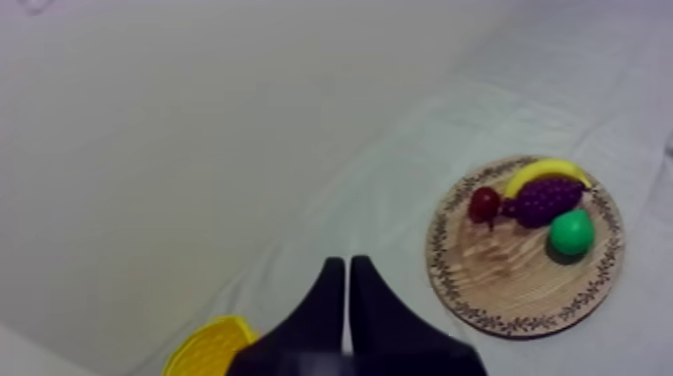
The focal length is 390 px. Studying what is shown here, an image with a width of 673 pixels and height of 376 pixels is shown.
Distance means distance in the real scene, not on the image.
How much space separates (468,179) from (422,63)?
0.32 meters

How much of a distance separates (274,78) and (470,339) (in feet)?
1.75

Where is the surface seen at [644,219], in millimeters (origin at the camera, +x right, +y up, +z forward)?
(494, -46, 475)

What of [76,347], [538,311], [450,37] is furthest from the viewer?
[450,37]

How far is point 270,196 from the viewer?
0.75 meters

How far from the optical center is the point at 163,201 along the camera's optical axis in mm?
618

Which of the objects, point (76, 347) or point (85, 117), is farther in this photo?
point (76, 347)

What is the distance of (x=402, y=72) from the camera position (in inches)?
32.20

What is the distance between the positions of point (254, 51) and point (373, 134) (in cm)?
33.3

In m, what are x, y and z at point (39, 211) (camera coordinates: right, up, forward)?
(-0.472, -0.032, 0.483)

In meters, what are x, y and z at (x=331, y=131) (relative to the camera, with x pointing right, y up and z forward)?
(-0.009, 0.120, 0.775)

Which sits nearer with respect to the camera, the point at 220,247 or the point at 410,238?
the point at 410,238

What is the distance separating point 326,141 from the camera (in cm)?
77.7

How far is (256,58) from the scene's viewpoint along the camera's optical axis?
62.2cm

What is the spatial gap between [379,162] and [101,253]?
1.874ft

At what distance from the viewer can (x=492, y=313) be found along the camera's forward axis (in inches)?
20.05

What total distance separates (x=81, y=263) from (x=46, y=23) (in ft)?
1.31

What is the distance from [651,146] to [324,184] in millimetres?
671

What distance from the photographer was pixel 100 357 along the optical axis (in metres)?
0.64

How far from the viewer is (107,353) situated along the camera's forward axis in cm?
64.5

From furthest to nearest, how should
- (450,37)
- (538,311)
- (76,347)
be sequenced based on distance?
(450,37), (76,347), (538,311)

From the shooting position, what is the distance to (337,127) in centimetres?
77.8

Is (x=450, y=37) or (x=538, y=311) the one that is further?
(x=450, y=37)
